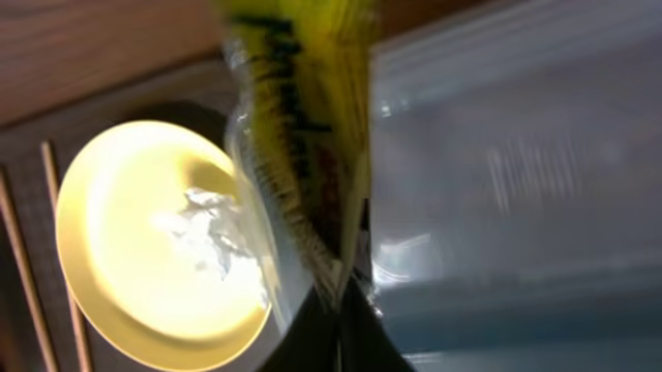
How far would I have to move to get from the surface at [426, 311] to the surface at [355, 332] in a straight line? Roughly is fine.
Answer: 7 in
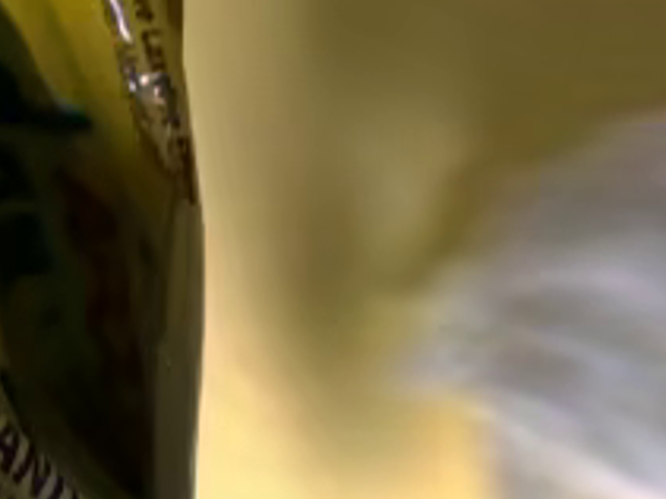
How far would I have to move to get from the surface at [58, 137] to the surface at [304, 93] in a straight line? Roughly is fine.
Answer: 3 in
